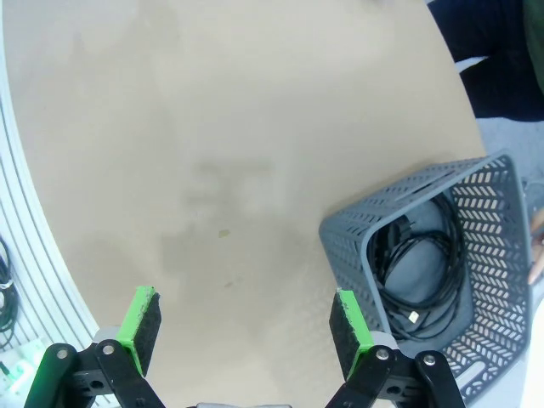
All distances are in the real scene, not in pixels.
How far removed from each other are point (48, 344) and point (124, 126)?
0.442 meters

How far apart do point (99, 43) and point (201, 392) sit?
446 millimetres

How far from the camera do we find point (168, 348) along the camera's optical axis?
0.330m

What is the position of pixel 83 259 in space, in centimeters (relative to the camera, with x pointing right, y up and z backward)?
(-21.4, -5.5, -30.3)

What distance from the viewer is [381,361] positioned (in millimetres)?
84

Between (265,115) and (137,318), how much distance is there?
271mm

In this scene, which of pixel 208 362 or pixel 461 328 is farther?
pixel 461 328

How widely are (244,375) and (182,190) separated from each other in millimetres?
238

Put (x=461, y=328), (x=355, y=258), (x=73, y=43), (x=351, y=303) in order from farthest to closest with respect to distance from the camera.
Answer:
(x=461, y=328)
(x=73, y=43)
(x=355, y=258)
(x=351, y=303)

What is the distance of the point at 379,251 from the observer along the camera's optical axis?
0.346 m

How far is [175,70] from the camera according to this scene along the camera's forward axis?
30.6 centimetres

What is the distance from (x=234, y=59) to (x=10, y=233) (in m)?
0.477

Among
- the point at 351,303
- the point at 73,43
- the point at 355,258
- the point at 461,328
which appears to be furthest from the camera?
the point at 461,328

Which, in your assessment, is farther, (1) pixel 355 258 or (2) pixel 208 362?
(2) pixel 208 362

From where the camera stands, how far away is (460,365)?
0.355m

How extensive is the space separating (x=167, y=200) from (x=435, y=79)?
0.389 metres

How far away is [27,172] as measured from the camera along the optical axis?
40.6 centimetres

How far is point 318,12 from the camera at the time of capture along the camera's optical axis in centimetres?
32.9

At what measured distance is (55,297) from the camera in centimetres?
42.9

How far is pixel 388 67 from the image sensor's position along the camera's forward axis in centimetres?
35.3

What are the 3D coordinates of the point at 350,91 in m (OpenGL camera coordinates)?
(0.094, 0.144, -0.346)

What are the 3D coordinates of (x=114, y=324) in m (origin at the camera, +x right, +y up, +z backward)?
(-0.186, -0.133, -0.314)
